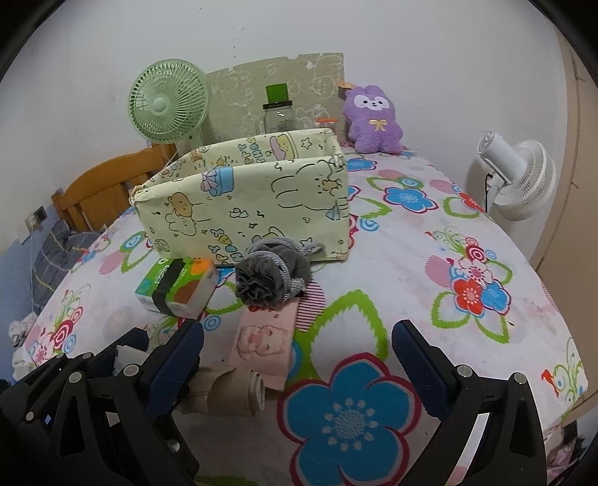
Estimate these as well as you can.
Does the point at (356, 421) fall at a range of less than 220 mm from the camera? Yep
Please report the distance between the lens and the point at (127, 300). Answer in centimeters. Approximately 20.2 cm
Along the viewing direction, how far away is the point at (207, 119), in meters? Approximately 0.584 m
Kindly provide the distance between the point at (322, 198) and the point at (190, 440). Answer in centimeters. Approximately 19.3 cm
